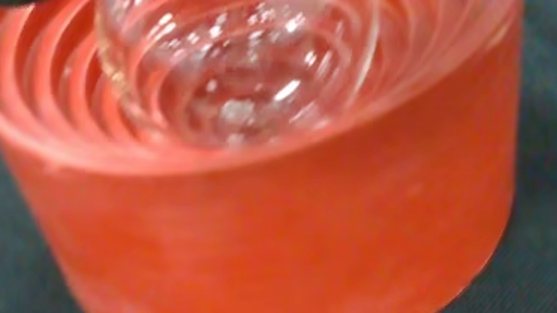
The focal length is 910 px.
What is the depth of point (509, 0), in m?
0.134
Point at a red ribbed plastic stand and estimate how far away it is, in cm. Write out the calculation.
Pixel: (292, 255)
Opposite edges: (29, 203), (518, 95)
Span in the image = sqrt((518 - 29)^2 + (203 - 95)^2) = 501 px
Physical span ≈ 8.3 cm
Distance = focal length * physical span / span in the image = 910 * 8.3 / 501 = 15.1 cm
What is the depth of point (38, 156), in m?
0.138
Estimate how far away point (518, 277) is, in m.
0.163
